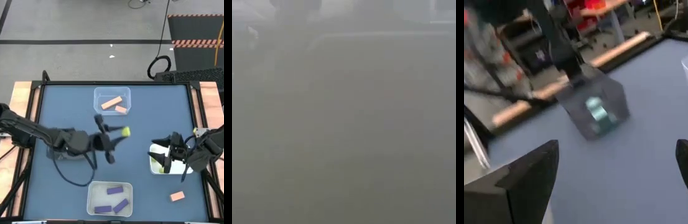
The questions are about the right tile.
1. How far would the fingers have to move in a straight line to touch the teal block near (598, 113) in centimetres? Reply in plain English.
About 32.5 cm.
